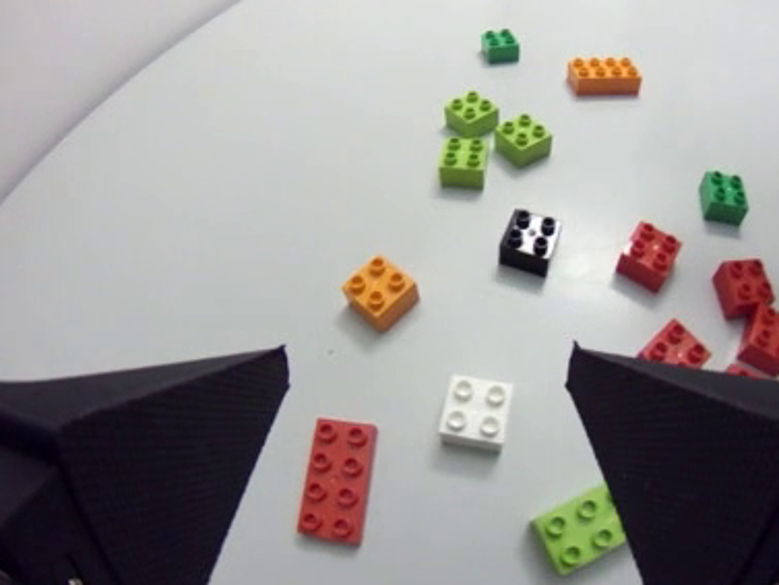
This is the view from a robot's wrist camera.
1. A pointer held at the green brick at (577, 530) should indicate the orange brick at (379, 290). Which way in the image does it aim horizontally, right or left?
left
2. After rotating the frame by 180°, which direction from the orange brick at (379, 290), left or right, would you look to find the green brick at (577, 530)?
left
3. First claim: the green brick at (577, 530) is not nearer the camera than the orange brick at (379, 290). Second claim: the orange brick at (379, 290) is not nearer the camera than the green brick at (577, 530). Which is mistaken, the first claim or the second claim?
the first claim
